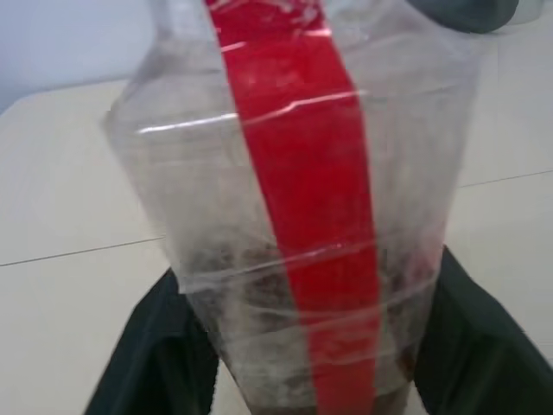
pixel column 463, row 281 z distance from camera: 6.7 cm.
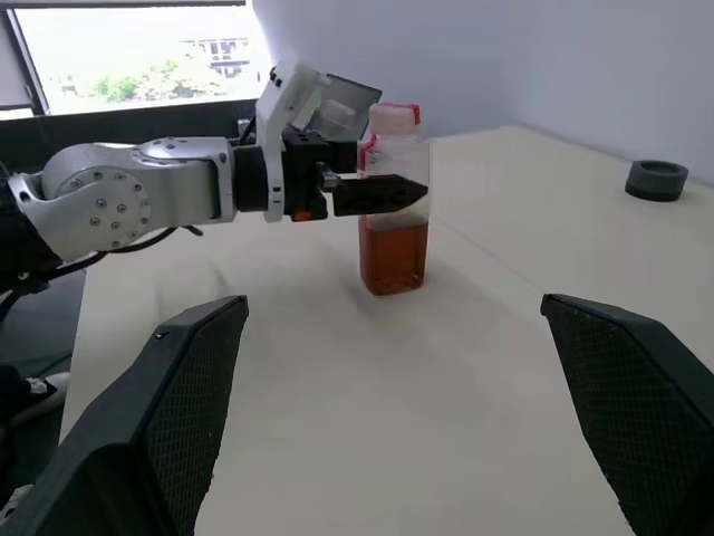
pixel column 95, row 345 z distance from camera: 33.5 cm.
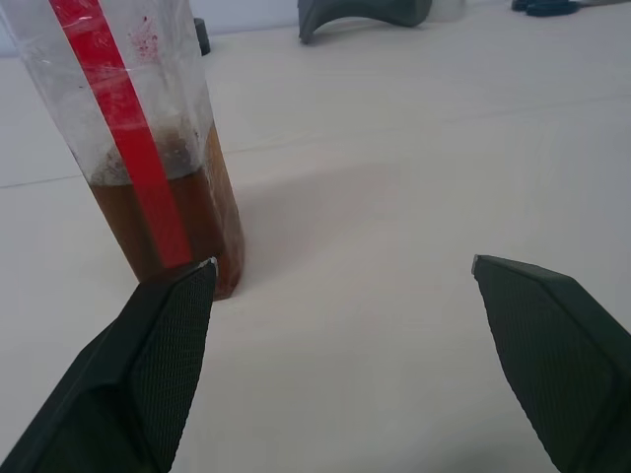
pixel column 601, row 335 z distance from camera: 6.2 cm.
